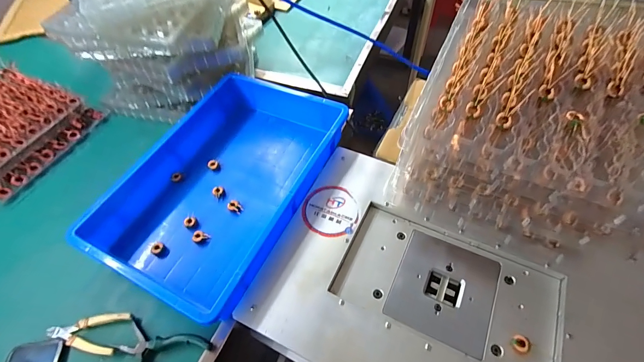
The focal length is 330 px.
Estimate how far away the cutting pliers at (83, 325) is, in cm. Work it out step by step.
Edge pixels: (46, 334), (131, 317)
True size across the view ~ 13.0 cm
Size in pixels = sqrt((131 - 46)**2 + (334 - 317)**2) = 87 px
Depth = focal length * true size / size in pixels = 330 * 13.0 / 87 = 49.3 cm
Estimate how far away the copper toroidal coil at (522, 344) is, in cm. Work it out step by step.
Edge pixels: (521, 335), (521, 354)
True size across the view ~ 2.5 cm
Size in pixels = 354 - 335 = 19 px
Depth = focal length * true size / size in pixels = 330 * 2.5 / 19 = 43.4 cm
